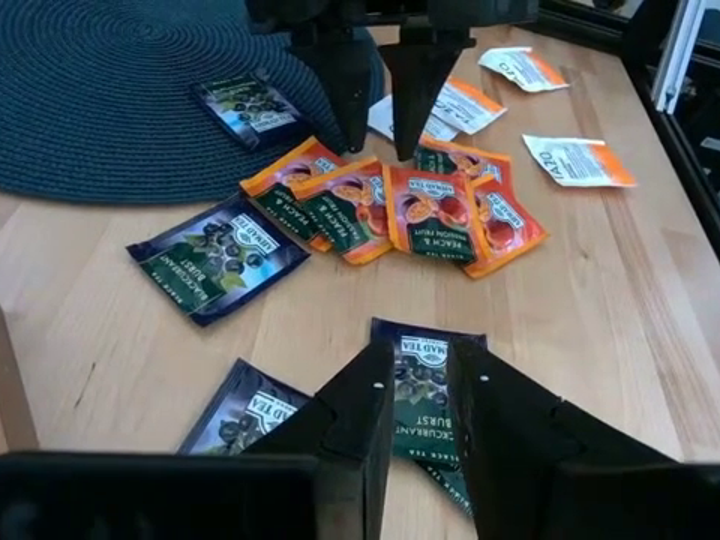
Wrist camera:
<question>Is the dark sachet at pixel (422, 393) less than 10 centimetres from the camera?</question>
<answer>no</answer>
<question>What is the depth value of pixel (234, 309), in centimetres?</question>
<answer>24.9 centimetres or so.</answer>
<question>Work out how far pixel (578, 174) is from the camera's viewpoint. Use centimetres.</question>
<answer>About 39.3 centimetres.</answer>
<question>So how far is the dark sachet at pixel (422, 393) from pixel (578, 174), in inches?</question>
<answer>Approximately 10.0 inches.</answer>
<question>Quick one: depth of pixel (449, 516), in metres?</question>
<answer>It's roughly 0.211 metres from the lens.</answer>
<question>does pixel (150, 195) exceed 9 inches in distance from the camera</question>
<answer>yes</answer>
